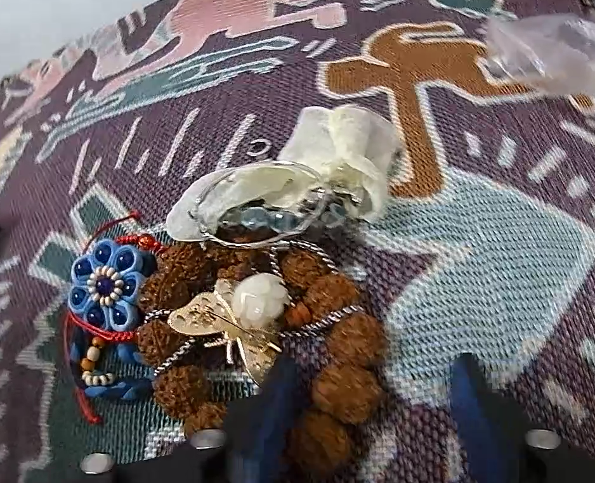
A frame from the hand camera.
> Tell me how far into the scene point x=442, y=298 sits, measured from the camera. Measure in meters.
0.130
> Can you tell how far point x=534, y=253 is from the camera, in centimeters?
13.1
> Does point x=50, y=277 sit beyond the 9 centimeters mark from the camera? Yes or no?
Yes.
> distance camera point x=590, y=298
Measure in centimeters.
11.5
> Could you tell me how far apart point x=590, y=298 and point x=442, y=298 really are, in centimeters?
5.9
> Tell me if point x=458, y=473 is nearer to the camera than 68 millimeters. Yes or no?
No.
